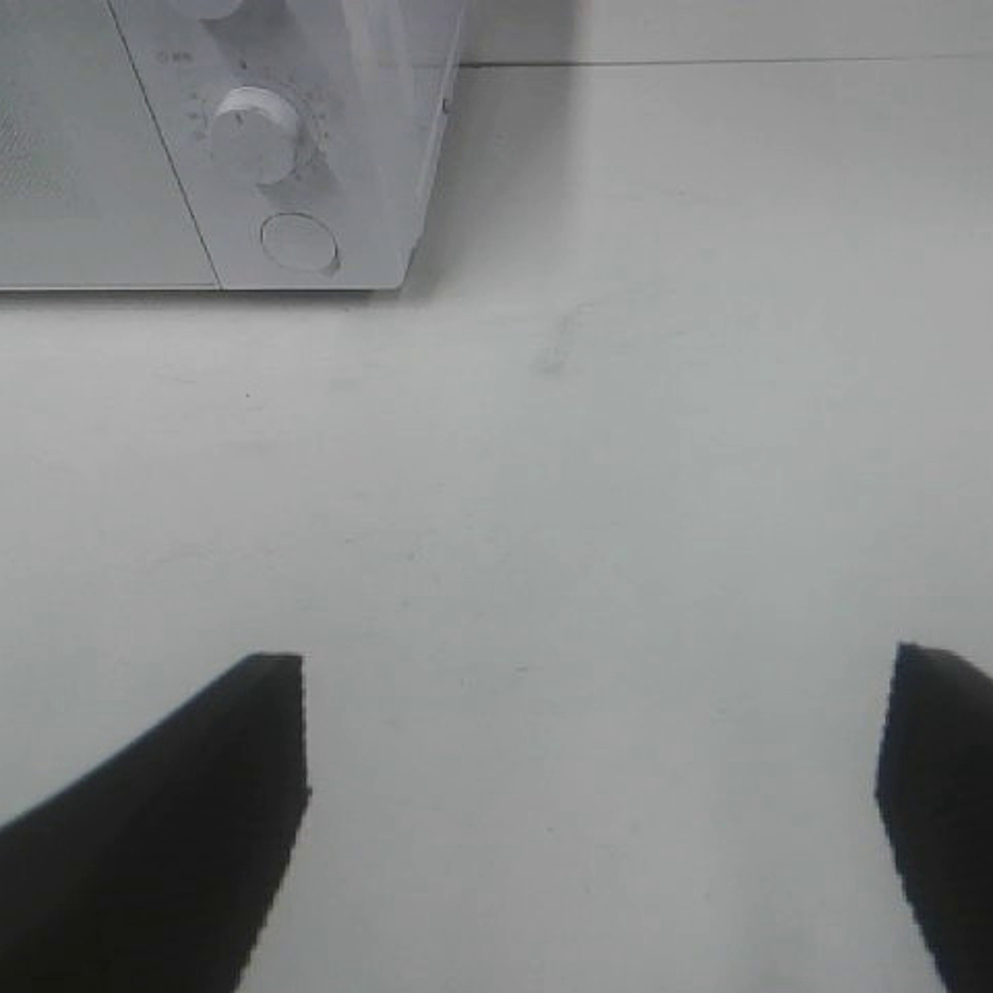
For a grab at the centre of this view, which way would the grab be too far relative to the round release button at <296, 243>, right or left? Right.
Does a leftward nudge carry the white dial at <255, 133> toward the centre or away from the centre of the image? Away from the centre.
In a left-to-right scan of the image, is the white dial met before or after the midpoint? Before.
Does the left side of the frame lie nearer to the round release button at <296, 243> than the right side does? Yes.
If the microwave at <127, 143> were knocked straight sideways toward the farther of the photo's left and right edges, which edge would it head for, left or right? Right.
